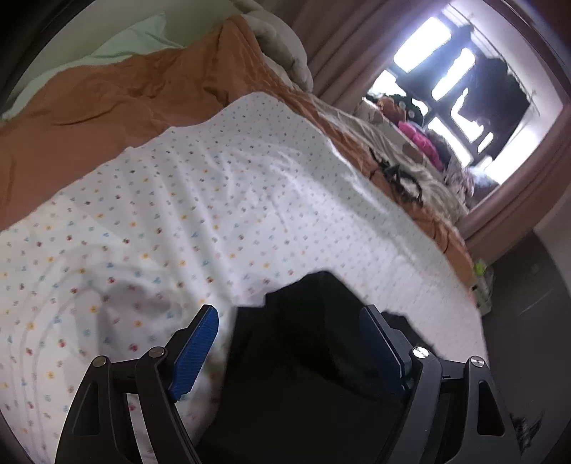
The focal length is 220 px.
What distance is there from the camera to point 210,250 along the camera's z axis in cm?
25.7

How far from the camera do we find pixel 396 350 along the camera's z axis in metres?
0.070

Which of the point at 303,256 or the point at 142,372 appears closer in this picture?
the point at 142,372

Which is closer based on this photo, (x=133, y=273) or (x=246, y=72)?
(x=133, y=273)

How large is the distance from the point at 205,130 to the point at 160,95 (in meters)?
0.196

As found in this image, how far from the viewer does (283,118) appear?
510 millimetres

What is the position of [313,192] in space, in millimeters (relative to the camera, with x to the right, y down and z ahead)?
(60, -128, 480)

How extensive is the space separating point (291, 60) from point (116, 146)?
745 millimetres

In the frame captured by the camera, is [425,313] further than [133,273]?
Yes

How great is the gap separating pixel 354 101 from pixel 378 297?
1.267 metres

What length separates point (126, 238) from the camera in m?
0.203

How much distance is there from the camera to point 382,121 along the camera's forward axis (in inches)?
46.33

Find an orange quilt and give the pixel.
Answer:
(106,106)

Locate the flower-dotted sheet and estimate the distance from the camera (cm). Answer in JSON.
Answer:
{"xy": [213, 199], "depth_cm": 31.4}

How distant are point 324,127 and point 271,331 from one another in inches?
23.97

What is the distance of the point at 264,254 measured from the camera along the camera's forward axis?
0.309m

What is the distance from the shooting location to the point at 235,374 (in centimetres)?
18.0

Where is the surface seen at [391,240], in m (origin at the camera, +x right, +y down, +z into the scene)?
(0.286, -0.024, 0.548)

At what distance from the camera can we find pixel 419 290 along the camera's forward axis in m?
0.496
